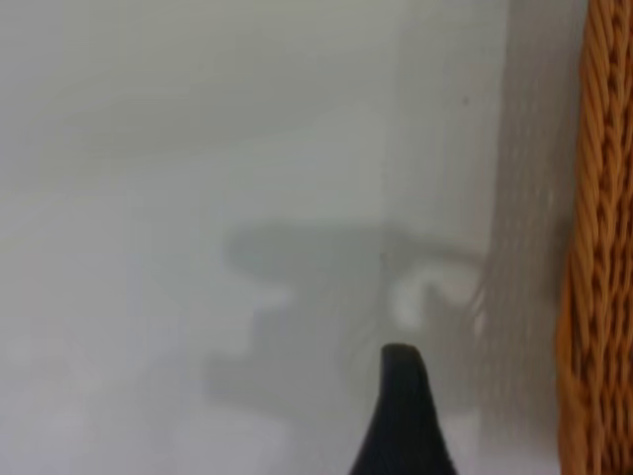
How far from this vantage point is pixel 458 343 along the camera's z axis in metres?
0.33

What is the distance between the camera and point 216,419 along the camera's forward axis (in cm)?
32.5

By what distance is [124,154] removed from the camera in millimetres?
342

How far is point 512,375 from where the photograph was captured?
0.32 metres

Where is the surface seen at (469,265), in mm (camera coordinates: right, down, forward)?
(79, 11, 329)

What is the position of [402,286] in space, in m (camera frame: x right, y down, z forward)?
(0.043, 0.023, 0.330)

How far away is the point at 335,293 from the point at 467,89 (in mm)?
132

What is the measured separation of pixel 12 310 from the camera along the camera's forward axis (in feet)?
1.09

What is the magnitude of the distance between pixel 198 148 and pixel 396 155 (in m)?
0.11

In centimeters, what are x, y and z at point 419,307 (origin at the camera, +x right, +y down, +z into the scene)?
(5.2, 3.4, 32.8)

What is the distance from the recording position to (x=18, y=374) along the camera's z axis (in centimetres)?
32.8

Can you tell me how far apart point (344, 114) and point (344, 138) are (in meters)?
0.01

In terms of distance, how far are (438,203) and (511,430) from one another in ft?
0.41

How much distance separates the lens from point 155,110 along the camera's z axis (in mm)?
342

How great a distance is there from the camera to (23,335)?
0.33 m

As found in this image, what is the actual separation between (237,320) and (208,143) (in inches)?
3.94

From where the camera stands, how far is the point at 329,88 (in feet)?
1.11

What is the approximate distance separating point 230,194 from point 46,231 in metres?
0.10
